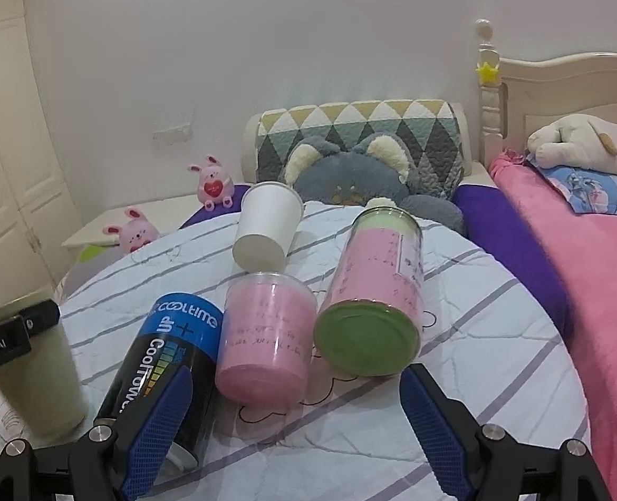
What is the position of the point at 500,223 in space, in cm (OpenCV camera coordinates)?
(42.7, -6.9, 63.5)

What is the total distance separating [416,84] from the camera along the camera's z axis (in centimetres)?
98.3

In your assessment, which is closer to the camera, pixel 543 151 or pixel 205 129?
pixel 543 151

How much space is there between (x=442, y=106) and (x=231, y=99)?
0.79m

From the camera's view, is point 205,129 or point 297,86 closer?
point 297,86

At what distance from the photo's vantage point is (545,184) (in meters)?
0.80

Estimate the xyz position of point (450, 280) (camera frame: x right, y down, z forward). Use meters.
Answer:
(0.129, 0.025, 0.276)

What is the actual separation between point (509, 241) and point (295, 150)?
0.66 m

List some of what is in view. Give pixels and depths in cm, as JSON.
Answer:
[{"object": "pink cup", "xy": [266, 344], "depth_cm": 17.4}, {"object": "white paper cup", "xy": [266, 230], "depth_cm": 30.9}]

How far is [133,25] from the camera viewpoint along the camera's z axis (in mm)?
1030

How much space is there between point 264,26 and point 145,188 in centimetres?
100.0

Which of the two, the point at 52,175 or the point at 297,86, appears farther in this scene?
the point at 52,175

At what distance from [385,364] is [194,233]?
0.35m

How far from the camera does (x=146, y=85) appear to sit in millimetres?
1193

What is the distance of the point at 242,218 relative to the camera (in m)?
0.34

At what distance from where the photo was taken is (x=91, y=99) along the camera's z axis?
50.13 inches

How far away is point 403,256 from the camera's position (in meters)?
0.21

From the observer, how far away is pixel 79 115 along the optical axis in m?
1.34
